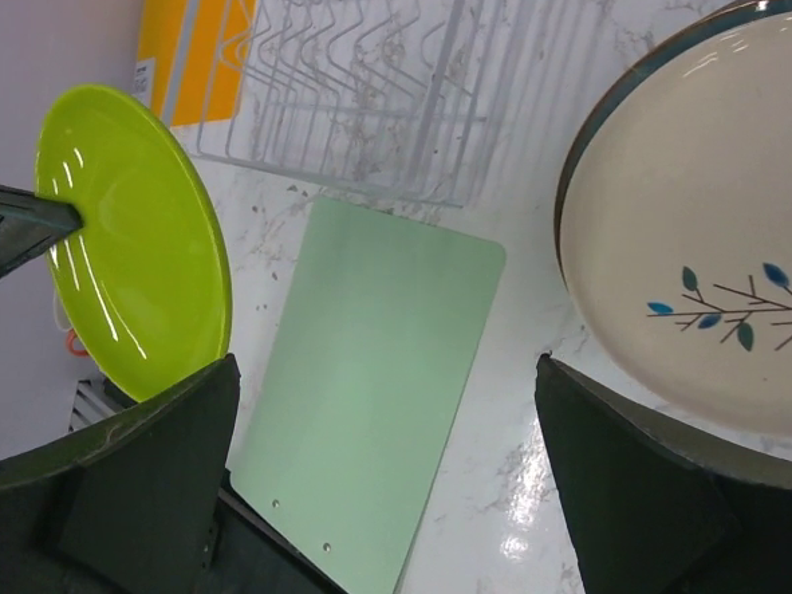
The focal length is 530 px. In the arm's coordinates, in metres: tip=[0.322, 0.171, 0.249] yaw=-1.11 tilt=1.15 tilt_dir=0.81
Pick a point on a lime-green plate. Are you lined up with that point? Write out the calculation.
Lime-green plate: at (144, 283)
Spot straight below the gripper: (613, 375)
Offset right in the image ≈ -0.166 m
Offset up in the image ≈ 0.047 m
Image right, in the arm's axes = (cos(yaw), sin(yaw)) = (cos(-1.11), sin(-1.11)) = (0.445, -0.896)
Image up, in the arm's axes = (-sin(yaw), cos(yaw)) = (0.896, 0.445)
Move = offset right × image right + offset up × image up = -0.166 × (0.445, -0.896) + 0.047 × (0.896, 0.445) = (-0.032, 0.170) m
Target = tip + move = (0.322, 0.171) + (-0.032, 0.170) = (0.290, 0.341) m
Length of the move = √((-0.032)² + 0.170²) = 0.173 m
Lined up (within 0.02 m)? 0.173 ≥ 0.02, so no
